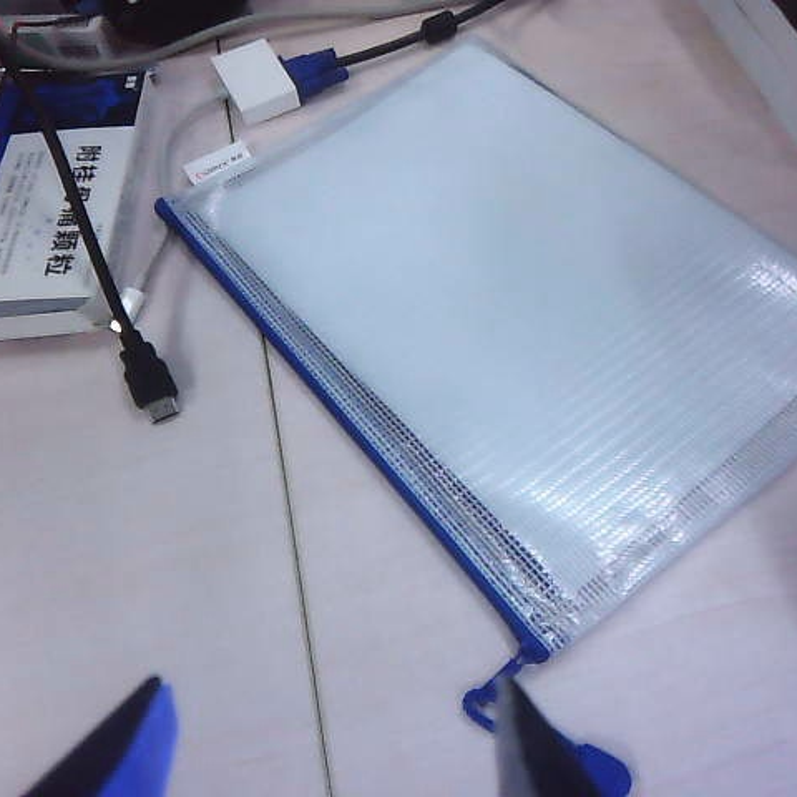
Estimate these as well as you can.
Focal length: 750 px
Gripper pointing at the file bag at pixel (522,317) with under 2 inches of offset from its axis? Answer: nope
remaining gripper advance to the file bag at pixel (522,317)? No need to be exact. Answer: 29 centimetres
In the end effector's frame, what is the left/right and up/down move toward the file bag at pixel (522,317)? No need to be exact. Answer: 7 centimetres to the right, then 7 centimetres down
